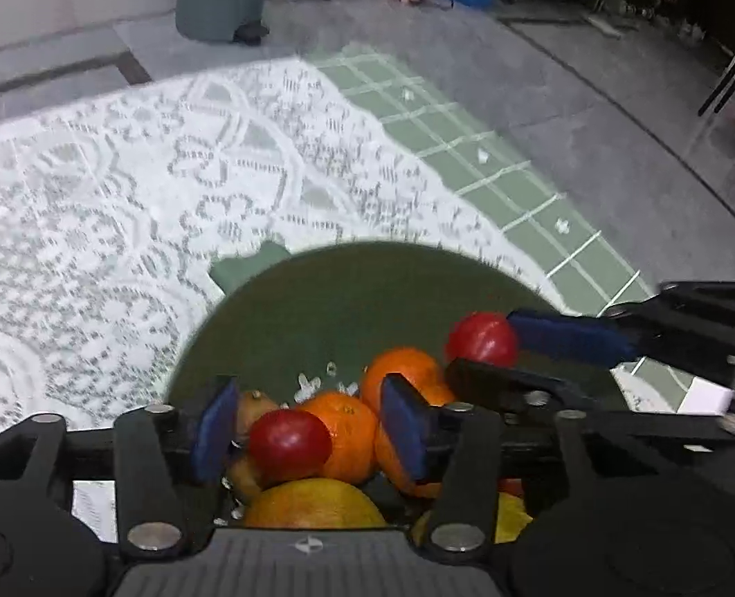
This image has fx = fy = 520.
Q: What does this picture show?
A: Black robot grippers with blue pads reach over a dark green bowl of red, orange and yellow fruit on a table with a white lace cloth.
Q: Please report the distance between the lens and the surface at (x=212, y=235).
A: 311 mm
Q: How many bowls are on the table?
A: One bowl.
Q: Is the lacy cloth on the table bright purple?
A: No, the lacy cloth is white.
